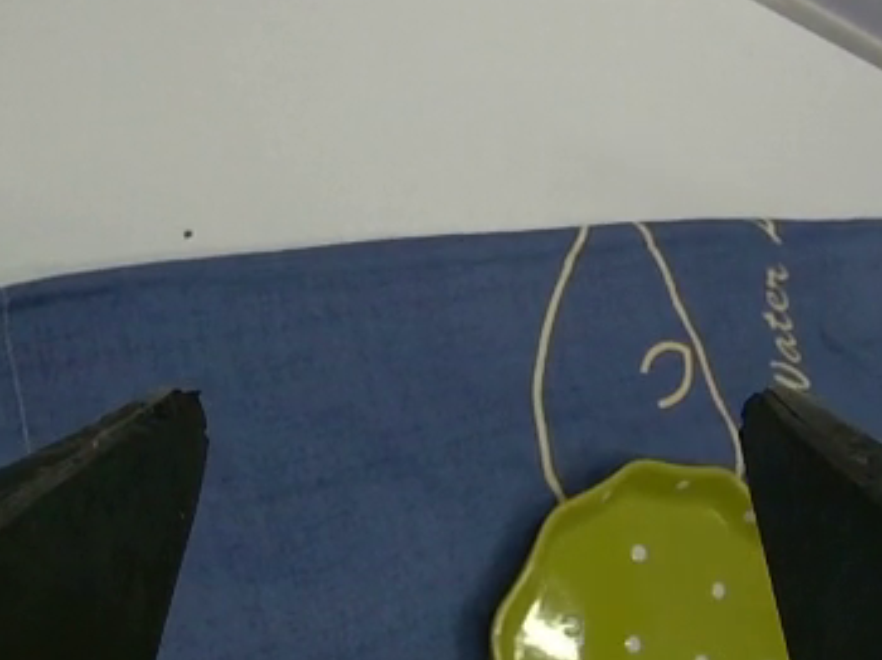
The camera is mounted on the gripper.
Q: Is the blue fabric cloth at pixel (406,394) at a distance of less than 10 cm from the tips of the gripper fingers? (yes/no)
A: No
